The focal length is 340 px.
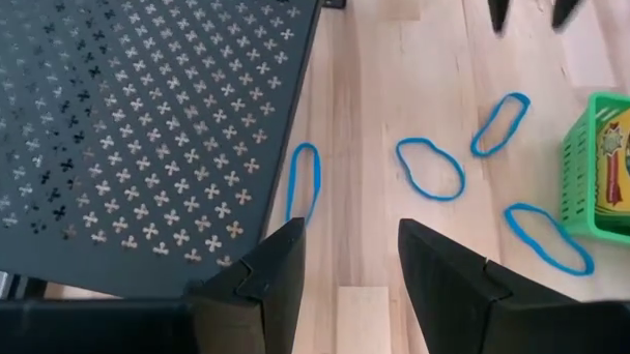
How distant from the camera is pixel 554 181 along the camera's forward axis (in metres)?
0.286

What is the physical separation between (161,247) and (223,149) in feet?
0.179

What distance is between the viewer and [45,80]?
0.190m

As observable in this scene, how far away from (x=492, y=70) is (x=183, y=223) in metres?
0.316

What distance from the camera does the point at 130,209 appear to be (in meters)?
0.164

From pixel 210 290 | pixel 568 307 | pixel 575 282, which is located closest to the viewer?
pixel 568 307

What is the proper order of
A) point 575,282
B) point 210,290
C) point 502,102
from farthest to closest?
point 502,102
point 575,282
point 210,290

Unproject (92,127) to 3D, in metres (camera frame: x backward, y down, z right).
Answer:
(-0.179, -0.026, -0.118)

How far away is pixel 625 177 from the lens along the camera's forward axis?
21.8cm

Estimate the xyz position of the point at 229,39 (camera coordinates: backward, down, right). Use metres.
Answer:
(-0.190, -0.078, -0.048)

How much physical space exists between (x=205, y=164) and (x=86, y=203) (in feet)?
0.201

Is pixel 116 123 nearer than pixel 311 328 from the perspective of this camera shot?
Yes

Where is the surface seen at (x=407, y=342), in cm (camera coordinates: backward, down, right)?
(-25.7, 12.9, 7.2)

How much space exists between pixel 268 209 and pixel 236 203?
0.051 feet

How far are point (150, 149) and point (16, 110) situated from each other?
0.272ft

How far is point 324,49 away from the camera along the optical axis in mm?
348

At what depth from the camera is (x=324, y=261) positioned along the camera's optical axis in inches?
11.09

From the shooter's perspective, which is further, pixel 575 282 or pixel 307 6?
pixel 575 282

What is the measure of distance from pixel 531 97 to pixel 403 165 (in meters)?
0.143

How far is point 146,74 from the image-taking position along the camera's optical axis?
7.38 inches

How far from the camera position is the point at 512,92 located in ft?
1.036

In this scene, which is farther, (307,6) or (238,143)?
(307,6)

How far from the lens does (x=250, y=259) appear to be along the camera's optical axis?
76 mm
